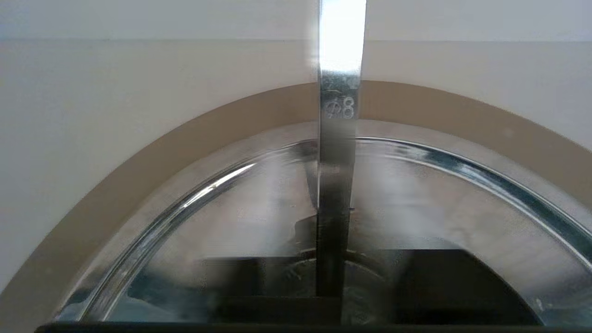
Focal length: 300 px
Operator: how much further back is the point at x=125, y=17 compared to the point at x=478, y=187
[m] A rough figure will do. Return JSON.
Robot: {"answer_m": 0.08}
Operator: Say which is nearer to the lens: the point at x=53, y=167 or the point at x=279, y=57. Return JSON.
Robot: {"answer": "point at x=53, y=167"}
Operator: What's the range from the camera to the point at x=214, y=94 in m? A rough figure will do. Return JSON.
Robot: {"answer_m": 0.18}
Operator: What's the z-distance of the point at x=424, y=40 from the camera in m? A rough figure will do. Return JSON.
Robot: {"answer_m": 0.20}
Operator: How far would I have to move to get from the point at x=53, y=167 to the point at x=279, y=57 in a straight line in m? A rough figure will do. Return JSON.
Robot: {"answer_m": 0.14}
Operator: Tell me the distance from the viewpoint to the point at x=525, y=95. [m] A rough figure will do. Return JSON.
Robot: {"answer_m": 0.17}
